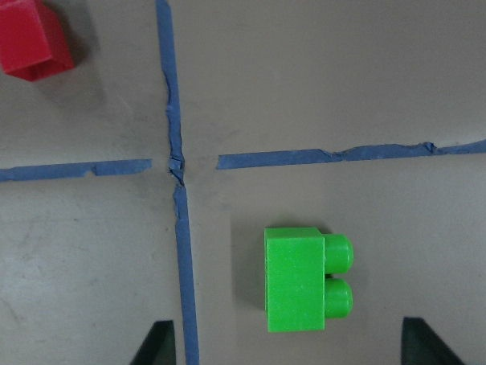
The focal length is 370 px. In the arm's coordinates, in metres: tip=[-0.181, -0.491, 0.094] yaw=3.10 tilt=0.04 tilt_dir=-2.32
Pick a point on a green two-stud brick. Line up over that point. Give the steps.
Green two-stud brick: at (297, 278)
Where the gripper would land: (274, 273)
Error right in the image ≈ 0.014 m
Error up in the image ≈ -0.003 m
Image right, in the arm's axes = (cos(yaw), sin(yaw)) = (cos(3.10), sin(3.10)) = (-0.999, 0.042)
Image up, in the arm's axes = (-sin(yaw), cos(yaw)) = (-0.042, -0.999)
Move = error right · image right + error up · image up = 0.014 · (-0.999, 0.042) + (-0.003) · (-0.042, -0.999) = (-0.014, 0.004) m
New position = tip + move = (-0.181, -0.491) + (-0.014, 0.004) = (-0.195, -0.487) m
Length of the move = √((-0.014)² + 0.004²) = 0.015 m
Already lined up (within 0.02 m)? 0.015 < 0.02, so yes
